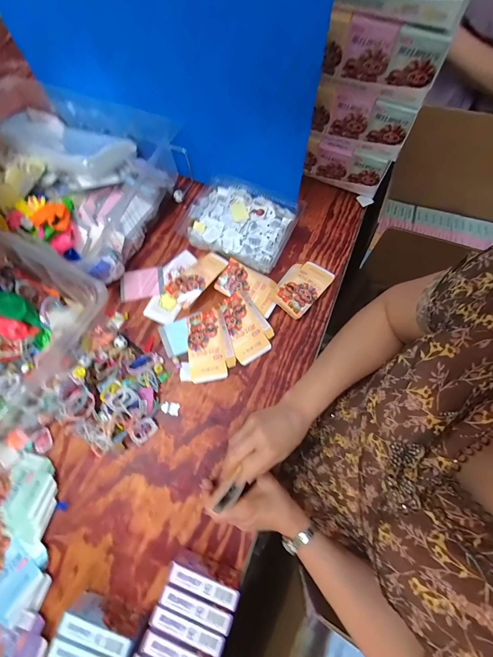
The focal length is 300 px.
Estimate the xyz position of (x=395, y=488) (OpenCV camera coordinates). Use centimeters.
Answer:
(12.5, 13.4, 25.1)

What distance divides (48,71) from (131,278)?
0.453 m

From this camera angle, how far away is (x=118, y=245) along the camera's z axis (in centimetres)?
58.3

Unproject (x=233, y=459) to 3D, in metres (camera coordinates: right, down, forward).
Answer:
(-0.017, 0.173, 0.396)

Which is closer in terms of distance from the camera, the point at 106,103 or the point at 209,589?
the point at 209,589

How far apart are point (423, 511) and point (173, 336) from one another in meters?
0.441

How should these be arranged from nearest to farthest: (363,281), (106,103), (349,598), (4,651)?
(349,598) < (4,651) < (106,103) < (363,281)

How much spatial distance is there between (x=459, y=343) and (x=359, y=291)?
0.595 m

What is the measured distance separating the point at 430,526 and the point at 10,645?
575 mm

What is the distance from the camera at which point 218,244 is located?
0.581m

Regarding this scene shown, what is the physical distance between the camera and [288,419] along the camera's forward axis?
401 millimetres

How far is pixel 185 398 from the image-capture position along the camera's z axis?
1.726 feet

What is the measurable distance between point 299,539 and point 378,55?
0.694 meters

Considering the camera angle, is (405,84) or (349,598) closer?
(349,598)

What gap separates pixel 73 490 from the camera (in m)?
0.481

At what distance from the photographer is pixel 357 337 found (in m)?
0.415

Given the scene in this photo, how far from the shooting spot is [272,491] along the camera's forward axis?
0.429 m

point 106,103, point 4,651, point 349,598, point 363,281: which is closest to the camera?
point 349,598

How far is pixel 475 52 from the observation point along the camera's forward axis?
0.673 m

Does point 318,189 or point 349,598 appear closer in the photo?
point 349,598

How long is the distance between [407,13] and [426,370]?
460mm

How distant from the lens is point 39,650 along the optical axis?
16.01 inches

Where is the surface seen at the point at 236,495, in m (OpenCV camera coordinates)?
(-0.014, 0.229, 0.410)
